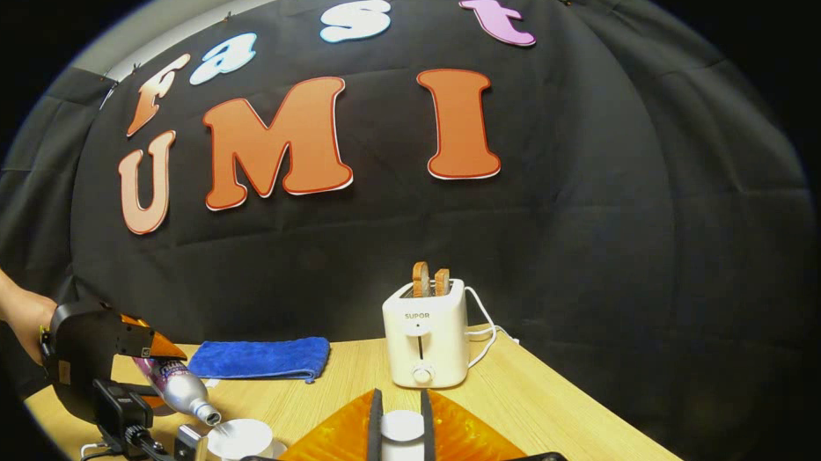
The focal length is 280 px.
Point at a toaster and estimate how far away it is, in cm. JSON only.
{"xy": [424, 320], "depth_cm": 37.9}
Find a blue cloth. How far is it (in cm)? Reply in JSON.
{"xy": [224, 360], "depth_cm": 50.9}
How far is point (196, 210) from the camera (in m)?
0.539
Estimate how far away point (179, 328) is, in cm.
61.2
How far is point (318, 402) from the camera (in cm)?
39.0
